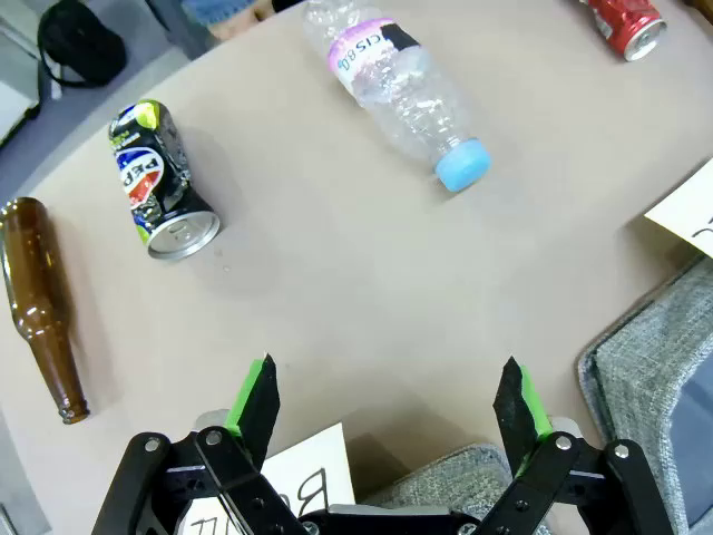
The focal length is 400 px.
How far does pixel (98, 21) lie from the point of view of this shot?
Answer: approximately 47.4 inches
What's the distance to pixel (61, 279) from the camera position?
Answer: approximately 11.4 inches
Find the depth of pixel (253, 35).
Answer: approximately 11.5 inches
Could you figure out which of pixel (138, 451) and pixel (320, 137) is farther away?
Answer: pixel (320, 137)
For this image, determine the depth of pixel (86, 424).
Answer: approximately 10.7 inches
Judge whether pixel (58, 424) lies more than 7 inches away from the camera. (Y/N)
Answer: Y
